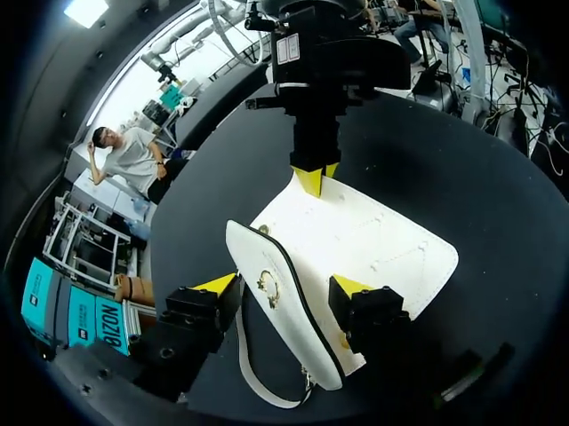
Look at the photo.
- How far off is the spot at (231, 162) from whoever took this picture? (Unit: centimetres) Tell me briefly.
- It's 40.8 cm away.
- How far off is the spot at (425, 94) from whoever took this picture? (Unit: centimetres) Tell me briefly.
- It's 65.7 cm away.
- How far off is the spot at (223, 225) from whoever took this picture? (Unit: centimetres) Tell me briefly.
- It's 32.4 cm away.
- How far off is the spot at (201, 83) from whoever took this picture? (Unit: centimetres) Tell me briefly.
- It's 350.2 cm away.
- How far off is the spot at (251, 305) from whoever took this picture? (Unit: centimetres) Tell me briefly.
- It's 22.2 cm away.
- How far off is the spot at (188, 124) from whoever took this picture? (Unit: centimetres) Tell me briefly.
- It's 103.6 cm away.
